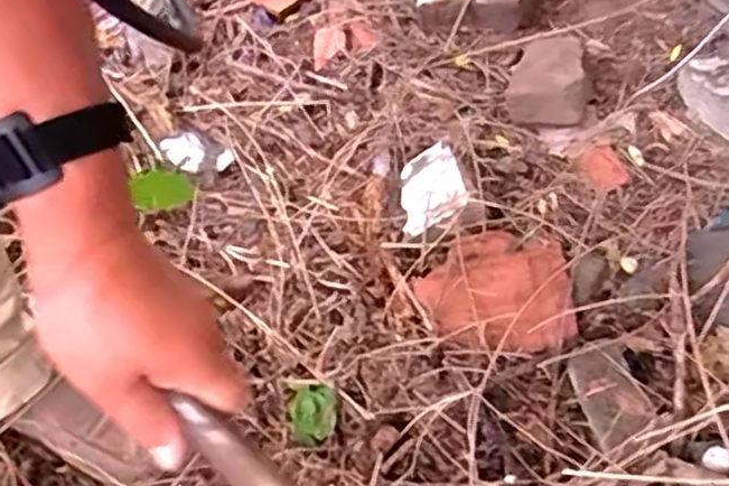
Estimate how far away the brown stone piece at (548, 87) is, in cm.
102.5
